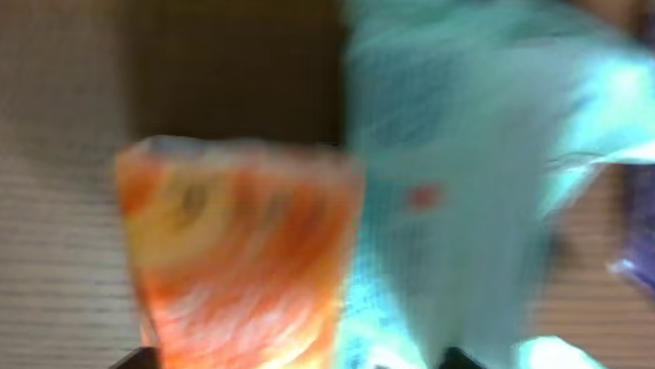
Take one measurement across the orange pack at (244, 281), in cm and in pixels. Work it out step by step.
Real size ≈ 4.3 cm
Opposite edges: (132, 276), (342, 287)
Size in pixels = √((342 − 132)² + (287 − 276)²) = 210 px
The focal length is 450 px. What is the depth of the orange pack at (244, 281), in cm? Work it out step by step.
Distance = focal length × real size ÷ size in pixels = 450 × 4.3 ÷ 210 = 9.2 cm
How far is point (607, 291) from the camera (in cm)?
14.2
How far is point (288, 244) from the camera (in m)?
0.089
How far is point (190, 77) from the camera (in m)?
0.111
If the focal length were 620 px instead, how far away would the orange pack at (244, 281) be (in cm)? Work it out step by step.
Distance = focal length × real size ÷ size in pixels = 620 × 4.3 ÷ 210 = 12.7 cm
